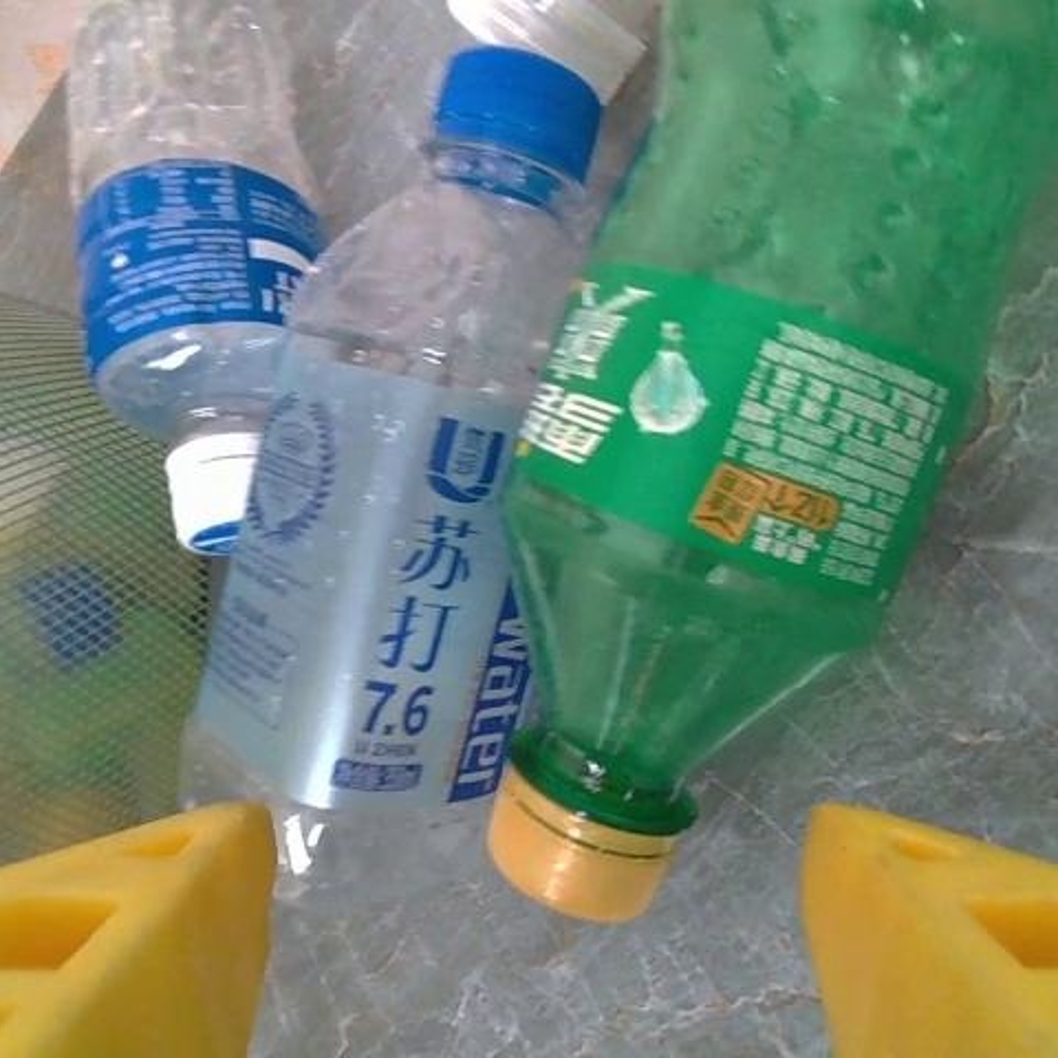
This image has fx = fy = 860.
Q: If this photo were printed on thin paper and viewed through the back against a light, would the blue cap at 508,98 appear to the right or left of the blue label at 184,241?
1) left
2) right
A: 1
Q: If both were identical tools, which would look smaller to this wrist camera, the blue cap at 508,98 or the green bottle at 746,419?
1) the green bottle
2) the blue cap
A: 2
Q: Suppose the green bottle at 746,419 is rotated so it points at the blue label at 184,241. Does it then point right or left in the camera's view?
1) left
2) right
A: 1
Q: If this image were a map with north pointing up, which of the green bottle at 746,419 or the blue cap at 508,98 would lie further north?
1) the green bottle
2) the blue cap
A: 2
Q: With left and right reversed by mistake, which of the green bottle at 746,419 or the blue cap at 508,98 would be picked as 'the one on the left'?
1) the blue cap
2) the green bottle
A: 2
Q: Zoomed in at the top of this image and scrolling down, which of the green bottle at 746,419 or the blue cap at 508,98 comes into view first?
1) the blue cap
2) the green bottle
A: 1
